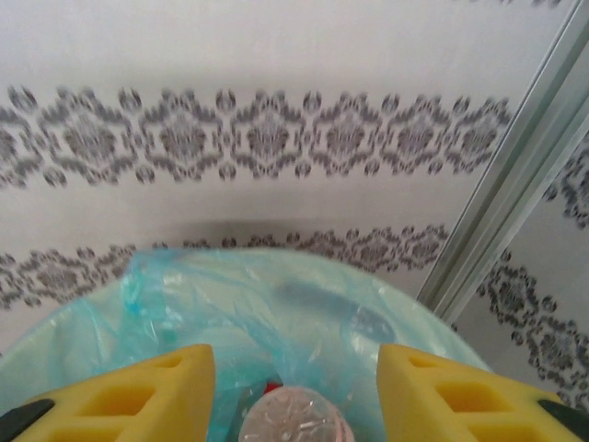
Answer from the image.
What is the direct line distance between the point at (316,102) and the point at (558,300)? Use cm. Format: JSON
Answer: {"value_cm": 26.2}
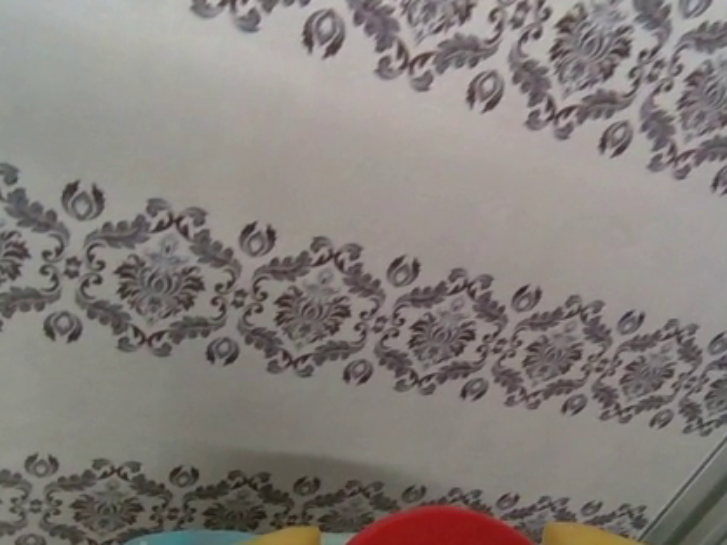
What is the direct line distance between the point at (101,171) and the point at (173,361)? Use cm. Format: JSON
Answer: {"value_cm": 8.5}
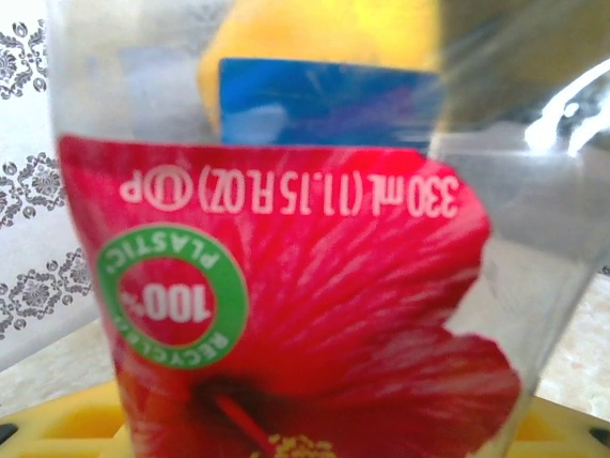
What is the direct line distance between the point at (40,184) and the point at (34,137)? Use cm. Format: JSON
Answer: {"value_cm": 5.5}
